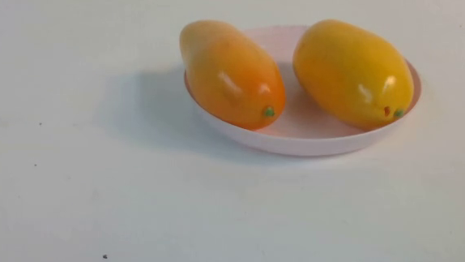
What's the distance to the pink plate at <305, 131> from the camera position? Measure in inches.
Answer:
approx. 14.5 inches
